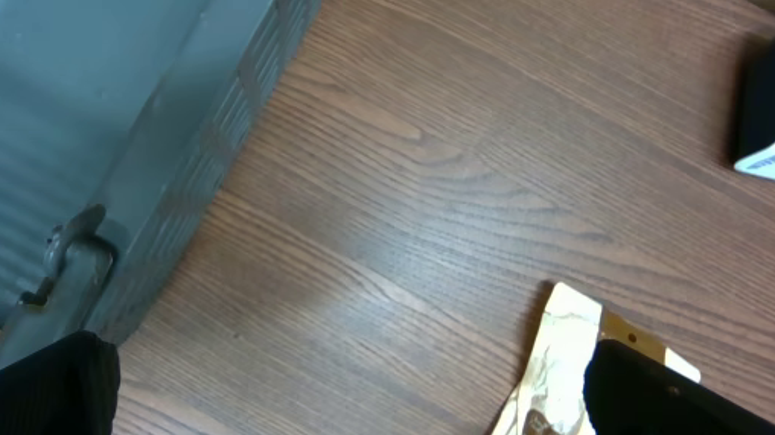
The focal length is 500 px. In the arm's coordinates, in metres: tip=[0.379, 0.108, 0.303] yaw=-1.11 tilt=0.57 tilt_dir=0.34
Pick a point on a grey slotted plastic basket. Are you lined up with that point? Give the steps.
Grey slotted plastic basket: at (79, 35)
Going straight down, the gripper lands at: (315, 268)
Offset right in the image ≈ -0.196 m
Offset up in the image ≈ 0.185 m
Image right, in the arm's axes = (cos(yaw), sin(yaw)) = (cos(-1.11), sin(-1.11)) = (0.445, -0.896)
Image up, in the arm's axes = (-sin(yaw), cos(yaw)) = (0.896, 0.445)
Move = offset right × image right + offset up × image up = -0.196 × (0.445, -0.896) + 0.185 × (0.896, 0.445) = (0.079, 0.258) m
New position = tip + move = (0.379, 0.108) + (0.079, 0.258) = (0.458, 0.366) m
Length of the move = √(0.079² + 0.258²) = 0.270 m
Lined up (within 0.02 m)? 0.270 ≥ 0.02, so no
